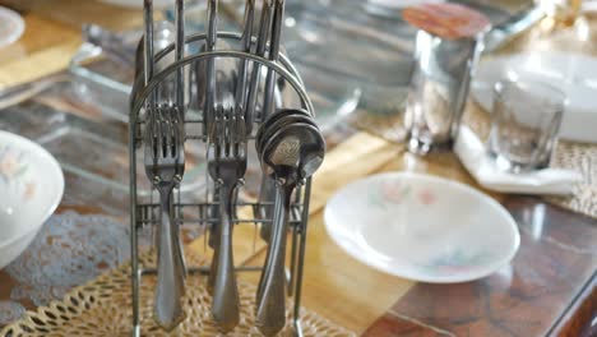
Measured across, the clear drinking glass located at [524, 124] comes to 7.4 cm.
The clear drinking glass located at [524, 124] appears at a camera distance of 137.3 cm.
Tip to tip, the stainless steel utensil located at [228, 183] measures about 17.4 cm.
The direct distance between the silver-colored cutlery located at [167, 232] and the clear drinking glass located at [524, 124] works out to 51.5 cm.
